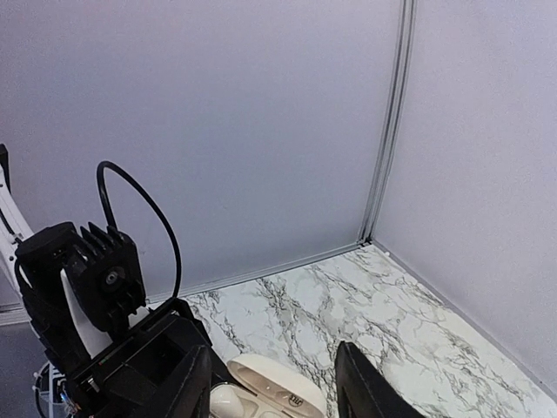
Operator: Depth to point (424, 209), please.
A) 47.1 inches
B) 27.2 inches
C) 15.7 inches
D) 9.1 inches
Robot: B
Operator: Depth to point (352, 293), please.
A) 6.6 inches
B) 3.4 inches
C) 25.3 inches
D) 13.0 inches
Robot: C
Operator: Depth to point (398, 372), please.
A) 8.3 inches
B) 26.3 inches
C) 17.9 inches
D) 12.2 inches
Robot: C
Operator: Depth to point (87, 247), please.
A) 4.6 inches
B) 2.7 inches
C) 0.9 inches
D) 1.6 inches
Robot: A
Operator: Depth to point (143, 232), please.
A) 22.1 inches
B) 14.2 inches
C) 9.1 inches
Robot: A
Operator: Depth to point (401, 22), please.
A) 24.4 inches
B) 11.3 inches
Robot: A
